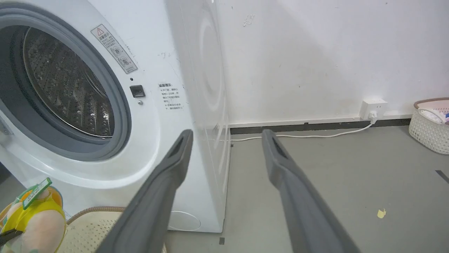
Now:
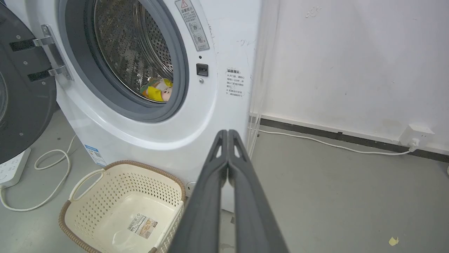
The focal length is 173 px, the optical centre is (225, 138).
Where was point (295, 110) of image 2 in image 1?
[258, 113]
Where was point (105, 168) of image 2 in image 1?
[67, 222]
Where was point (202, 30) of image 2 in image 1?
[124, 52]
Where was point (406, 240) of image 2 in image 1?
[392, 209]
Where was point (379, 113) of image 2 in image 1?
[334, 97]
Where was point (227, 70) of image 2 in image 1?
[159, 85]
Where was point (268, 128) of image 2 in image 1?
[241, 136]
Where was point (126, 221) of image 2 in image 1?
out of view
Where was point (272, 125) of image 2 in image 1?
[244, 132]
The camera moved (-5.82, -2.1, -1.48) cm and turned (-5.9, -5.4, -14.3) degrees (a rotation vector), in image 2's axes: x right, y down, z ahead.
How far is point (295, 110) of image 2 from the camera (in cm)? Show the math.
In image 1: (258, 113)
Lens distortion: small
Corrected for the turn = (258, 113) rotated by (5.9, 5.4, 14.3) degrees = (284, 105)
Shift in x = 284 - 295 = -11 px
Pixels from centre = 284 - 225 = 59 px
Depth = (focal length * move right - pixels from centre * move ahead) / shift = (173 * (-5.82) - 59 * (-1.48)) / (-11) = (-1006.86 - (-87.32)) / (-11) = -919.54 / (-11) = 83.6 cm
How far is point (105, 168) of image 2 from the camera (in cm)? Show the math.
In image 1: (67, 222)
Lens distortion: too large to triangulate
Depth by eye: about 55.6 cm
